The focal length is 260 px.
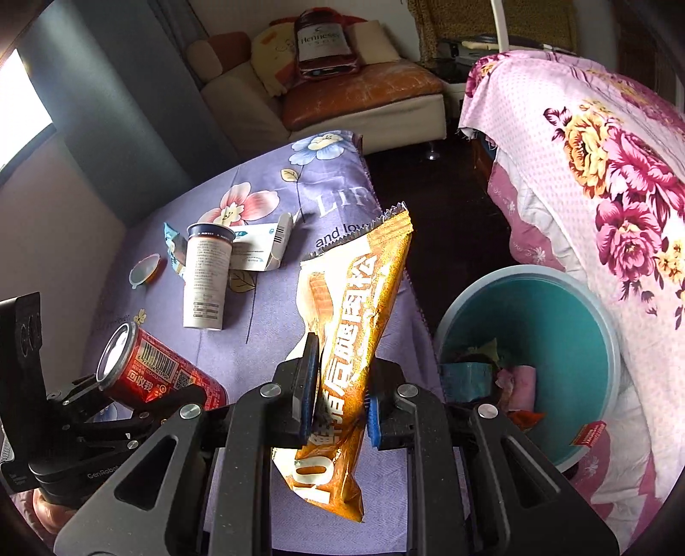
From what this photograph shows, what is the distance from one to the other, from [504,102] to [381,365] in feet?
1.814

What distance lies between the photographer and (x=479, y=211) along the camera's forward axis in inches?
34.62

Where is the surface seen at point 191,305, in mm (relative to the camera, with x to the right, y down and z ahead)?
(-146, 29, 232)

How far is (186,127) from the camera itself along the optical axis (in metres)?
0.599

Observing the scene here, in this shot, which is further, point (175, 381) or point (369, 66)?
point (369, 66)

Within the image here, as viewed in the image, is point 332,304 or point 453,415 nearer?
point 453,415

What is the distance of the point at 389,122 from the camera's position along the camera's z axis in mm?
870

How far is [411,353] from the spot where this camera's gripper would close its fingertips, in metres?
0.091

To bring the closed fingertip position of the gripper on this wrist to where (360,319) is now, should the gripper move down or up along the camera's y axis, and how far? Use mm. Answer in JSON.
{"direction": "up", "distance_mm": 21}

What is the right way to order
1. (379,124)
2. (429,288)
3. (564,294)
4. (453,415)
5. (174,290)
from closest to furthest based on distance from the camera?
(453,415) < (564,294) < (174,290) < (429,288) < (379,124)

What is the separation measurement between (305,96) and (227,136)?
14.01 inches

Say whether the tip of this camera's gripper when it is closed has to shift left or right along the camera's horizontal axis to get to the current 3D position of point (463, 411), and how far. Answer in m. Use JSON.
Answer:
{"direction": "right", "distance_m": 0.039}

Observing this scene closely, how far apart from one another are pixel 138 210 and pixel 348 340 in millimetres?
740

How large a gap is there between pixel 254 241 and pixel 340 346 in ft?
0.738

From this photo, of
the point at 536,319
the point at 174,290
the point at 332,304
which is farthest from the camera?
the point at 174,290

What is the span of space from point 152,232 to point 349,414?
57.8 cm

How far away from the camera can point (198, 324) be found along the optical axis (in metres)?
0.228

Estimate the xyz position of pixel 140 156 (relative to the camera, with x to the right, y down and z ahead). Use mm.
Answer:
(-491, -296, 468)

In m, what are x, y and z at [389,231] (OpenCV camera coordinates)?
(0.021, -0.018, 0.103)

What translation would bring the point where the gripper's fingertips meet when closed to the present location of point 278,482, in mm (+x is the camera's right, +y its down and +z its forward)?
(-49, 129, 30)

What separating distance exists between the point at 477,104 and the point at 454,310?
49.7 centimetres

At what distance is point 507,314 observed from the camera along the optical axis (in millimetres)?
308

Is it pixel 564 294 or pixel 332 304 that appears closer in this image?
pixel 332 304

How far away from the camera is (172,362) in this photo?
0.144m

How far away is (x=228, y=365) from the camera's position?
23.3 centimetres

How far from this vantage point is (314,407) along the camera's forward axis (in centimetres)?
8.9

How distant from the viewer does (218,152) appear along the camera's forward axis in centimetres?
78.8
